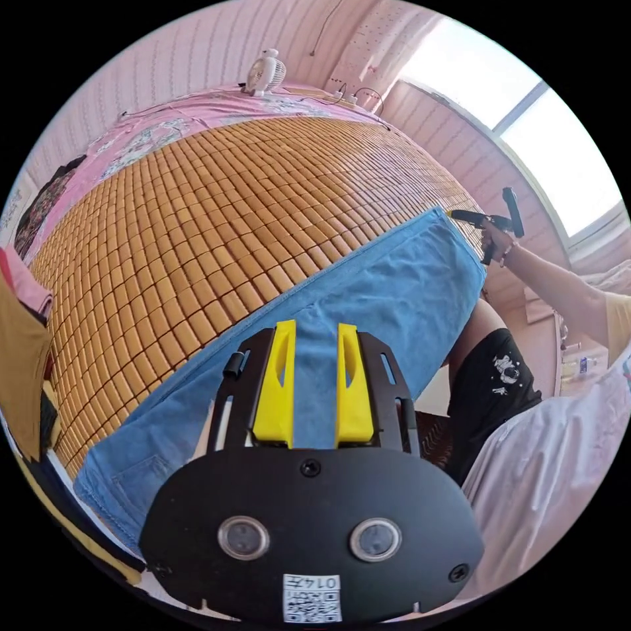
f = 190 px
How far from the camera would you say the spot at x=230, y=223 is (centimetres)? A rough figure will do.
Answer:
23 centimeters
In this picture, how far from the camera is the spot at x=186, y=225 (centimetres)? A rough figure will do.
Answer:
21 centimeters
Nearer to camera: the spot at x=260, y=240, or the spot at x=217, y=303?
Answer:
The spot at x=217, y=303
